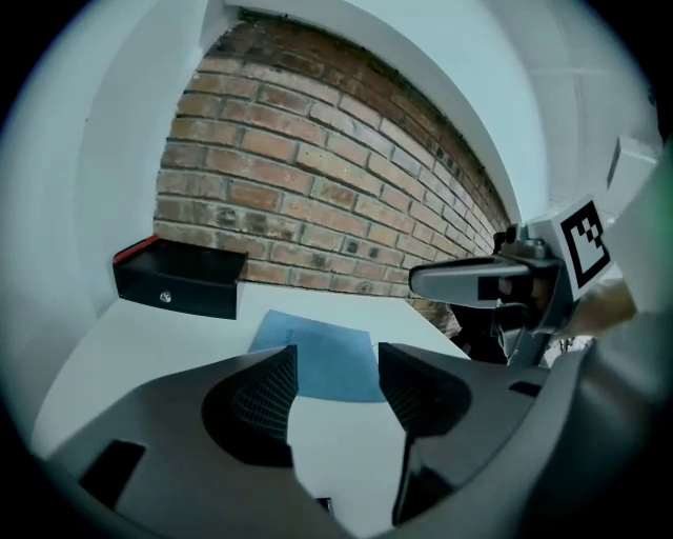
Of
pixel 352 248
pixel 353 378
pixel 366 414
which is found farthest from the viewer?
pixel 352 248

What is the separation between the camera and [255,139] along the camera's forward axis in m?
0.257

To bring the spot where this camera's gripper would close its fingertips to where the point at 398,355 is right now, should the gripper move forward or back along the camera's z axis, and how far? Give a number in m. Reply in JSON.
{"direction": "back", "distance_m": 0.038}

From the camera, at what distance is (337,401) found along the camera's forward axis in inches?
6.93

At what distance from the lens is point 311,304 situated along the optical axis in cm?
37.8

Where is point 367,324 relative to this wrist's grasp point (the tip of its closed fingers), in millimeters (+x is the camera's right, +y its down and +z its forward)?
(62, 87, 265)

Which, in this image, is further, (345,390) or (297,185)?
(297,185)

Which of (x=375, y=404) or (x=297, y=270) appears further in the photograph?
(x=297, y=270)

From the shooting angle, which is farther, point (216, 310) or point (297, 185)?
point (297, 185)

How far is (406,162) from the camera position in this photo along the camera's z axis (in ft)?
1.320

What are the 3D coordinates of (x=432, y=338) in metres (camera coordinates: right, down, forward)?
(0.268, 0.203, 0.395)

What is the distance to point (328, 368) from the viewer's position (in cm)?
22.3

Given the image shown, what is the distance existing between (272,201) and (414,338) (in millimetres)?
481

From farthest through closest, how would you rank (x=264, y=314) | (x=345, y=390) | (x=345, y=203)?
(x=345, y=203), (x=264, y=314), (x=345, y=390)

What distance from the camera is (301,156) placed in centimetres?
30.7

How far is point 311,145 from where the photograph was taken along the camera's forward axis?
0.305m

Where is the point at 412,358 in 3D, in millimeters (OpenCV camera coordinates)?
(33, 40, 61)

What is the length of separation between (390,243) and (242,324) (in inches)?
17.77

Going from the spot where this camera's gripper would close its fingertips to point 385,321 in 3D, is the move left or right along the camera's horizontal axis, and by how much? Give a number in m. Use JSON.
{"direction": "right", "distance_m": 0.119}

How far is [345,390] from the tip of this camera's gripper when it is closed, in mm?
149

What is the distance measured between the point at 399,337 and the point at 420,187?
1.496 ft

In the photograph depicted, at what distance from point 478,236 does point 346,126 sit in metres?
0.887

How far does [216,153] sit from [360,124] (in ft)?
1.113

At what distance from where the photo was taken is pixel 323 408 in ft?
0.531

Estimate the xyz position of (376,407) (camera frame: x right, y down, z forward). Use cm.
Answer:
(5.4, 19.9, 18.0)

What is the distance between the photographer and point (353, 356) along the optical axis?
0.263 m

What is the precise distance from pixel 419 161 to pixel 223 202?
0.550 m
